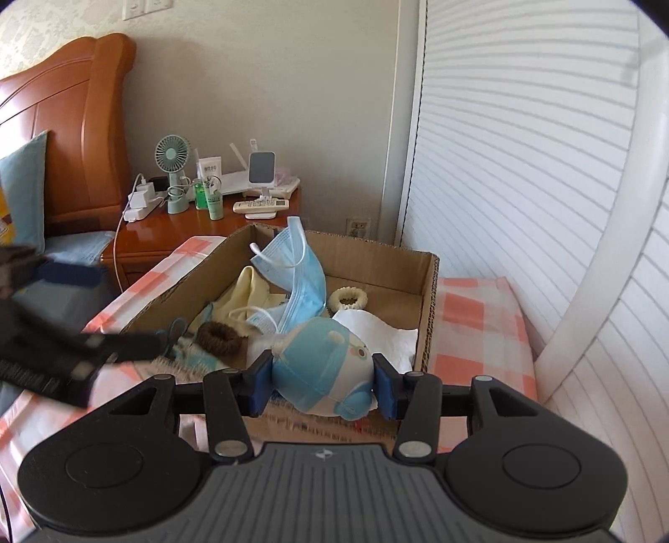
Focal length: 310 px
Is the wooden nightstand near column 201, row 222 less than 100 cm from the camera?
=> Yes
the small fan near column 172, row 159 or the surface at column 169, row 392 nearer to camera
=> The surface at column 169, row 392
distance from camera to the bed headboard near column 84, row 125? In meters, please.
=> 0.593 m
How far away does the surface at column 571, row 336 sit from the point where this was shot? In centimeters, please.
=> 25.3 cm
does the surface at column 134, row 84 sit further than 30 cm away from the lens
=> Yes
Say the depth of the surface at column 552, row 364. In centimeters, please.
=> 28.1 cm
